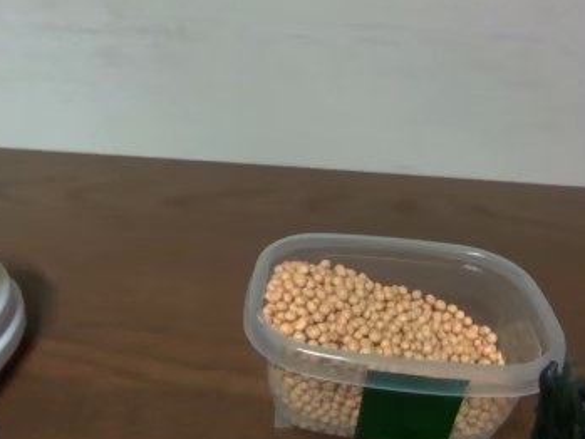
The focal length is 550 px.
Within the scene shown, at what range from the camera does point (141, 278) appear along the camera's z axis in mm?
413

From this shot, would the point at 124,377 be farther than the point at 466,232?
No

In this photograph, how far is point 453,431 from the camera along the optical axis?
27.7 cm

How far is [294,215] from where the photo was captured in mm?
513

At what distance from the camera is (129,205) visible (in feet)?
1.702

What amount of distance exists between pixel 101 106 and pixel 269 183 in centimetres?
20.6

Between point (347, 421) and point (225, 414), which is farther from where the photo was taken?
point (225, 414)

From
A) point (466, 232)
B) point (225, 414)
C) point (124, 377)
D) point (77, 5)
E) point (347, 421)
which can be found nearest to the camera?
point (347, 421)

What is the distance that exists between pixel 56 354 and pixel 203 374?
0.098 metres

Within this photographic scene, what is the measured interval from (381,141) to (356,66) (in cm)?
8.6

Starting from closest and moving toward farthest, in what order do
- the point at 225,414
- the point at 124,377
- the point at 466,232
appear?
the point at 225,414 → the point at 124,377 → the point at 466,232

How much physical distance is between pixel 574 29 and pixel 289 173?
0.304 metres

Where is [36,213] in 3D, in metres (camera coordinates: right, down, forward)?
(-0.241, -0.006, 0.494)

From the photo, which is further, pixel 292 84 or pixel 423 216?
pixel 292 84

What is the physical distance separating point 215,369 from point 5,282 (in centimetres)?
14.8

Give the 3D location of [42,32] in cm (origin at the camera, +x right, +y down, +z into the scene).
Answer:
(-26.2, -19.6, 55.6)

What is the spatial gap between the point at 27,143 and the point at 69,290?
0.301 meters

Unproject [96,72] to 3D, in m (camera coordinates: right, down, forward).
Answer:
(-0.211, -0.157, 0.574)

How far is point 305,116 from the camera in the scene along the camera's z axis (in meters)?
0.587

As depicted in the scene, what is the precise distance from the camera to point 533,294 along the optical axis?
30.5cm

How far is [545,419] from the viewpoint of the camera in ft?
0.290

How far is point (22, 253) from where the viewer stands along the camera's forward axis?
435mm

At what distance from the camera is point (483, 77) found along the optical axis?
561 millimetres
